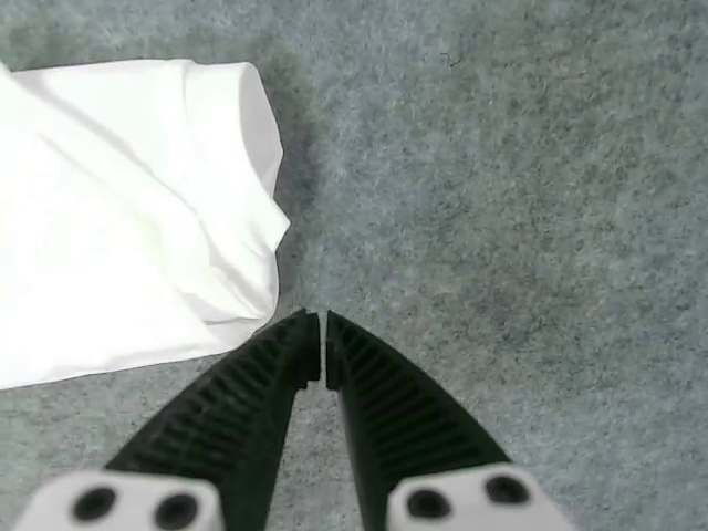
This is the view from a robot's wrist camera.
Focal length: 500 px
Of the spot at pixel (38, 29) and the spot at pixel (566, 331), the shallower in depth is the spot at pixel (38, 29).
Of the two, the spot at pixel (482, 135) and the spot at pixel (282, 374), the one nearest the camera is the spot at pixel (282, 374).
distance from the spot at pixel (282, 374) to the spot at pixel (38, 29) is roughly 14.4 centimetres
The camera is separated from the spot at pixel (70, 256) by 18.4 centimetres.
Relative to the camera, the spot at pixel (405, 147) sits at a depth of 17.8 centimetres.
